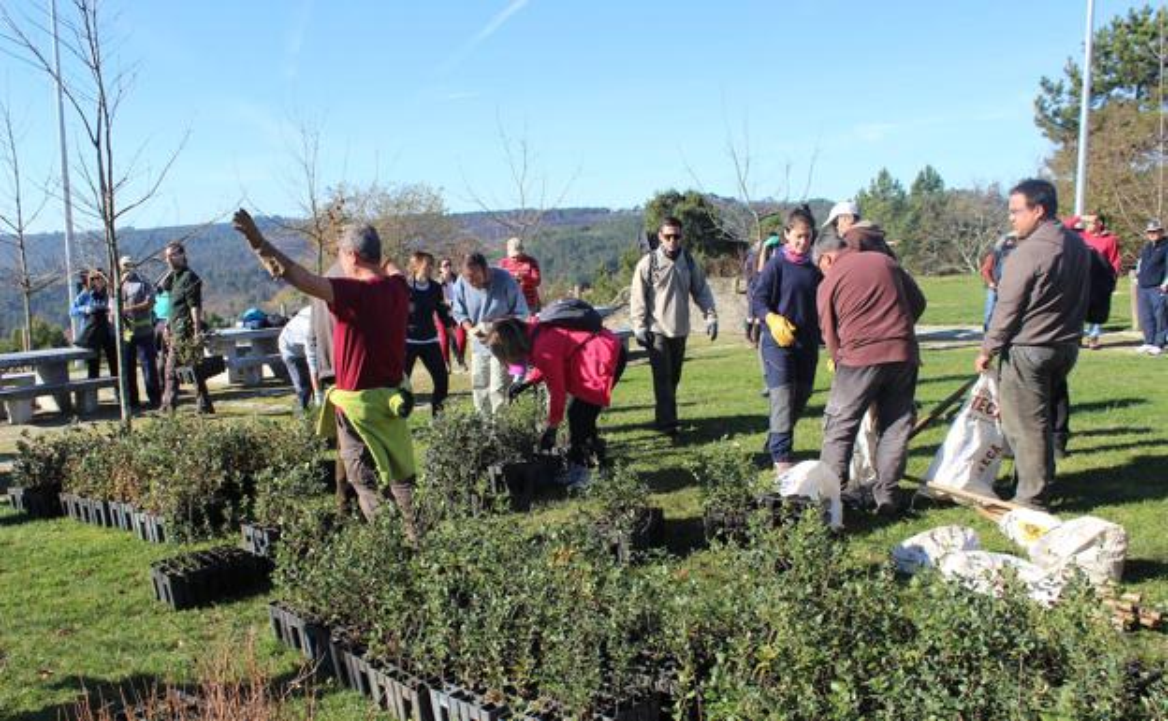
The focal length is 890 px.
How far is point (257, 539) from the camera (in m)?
5.213
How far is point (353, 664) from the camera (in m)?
3.703
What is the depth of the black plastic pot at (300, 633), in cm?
395.9
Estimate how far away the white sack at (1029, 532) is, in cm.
463.7
